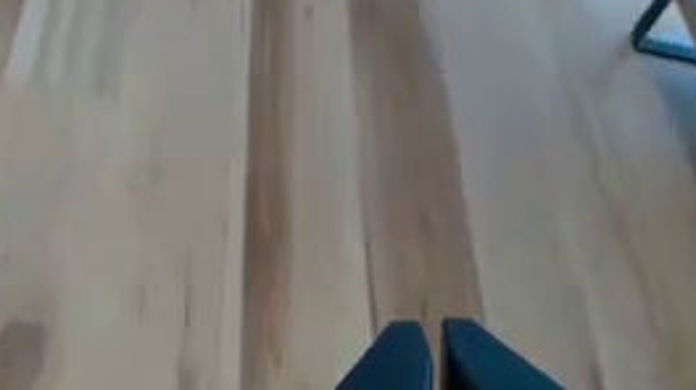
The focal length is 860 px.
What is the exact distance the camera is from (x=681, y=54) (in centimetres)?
45.1

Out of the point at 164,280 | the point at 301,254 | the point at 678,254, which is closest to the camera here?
the point at 164,280

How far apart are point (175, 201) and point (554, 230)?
0.152 metres

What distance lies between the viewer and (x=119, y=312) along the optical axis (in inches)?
10.38

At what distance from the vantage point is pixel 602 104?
40.8 cm

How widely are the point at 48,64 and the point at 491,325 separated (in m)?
0.187

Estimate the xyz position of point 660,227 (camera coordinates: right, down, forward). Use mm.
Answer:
(134, 14, 366)

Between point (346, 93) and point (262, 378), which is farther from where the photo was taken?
point (346, 93)

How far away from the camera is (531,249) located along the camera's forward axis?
1.099ft

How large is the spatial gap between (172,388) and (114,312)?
31mm

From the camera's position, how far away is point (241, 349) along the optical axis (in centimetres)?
26.9

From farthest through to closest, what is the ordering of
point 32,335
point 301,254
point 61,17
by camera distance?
1. point 61,17
2. point 301,254
3. point 32,335

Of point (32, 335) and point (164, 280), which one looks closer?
point (32, 335)

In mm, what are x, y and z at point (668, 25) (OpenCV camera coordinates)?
(171, -91, 459)

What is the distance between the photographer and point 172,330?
0.265m

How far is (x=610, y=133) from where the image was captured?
0.396 meters

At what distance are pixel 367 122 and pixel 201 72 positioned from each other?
2.72 inches

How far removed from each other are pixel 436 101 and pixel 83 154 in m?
0.152

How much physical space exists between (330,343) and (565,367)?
0.088 metres

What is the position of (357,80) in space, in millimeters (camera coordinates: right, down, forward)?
(4, -48, 363)

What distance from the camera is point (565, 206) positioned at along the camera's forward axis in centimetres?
35.6

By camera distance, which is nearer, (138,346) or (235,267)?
(138,346)

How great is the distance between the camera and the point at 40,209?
277 millimetres
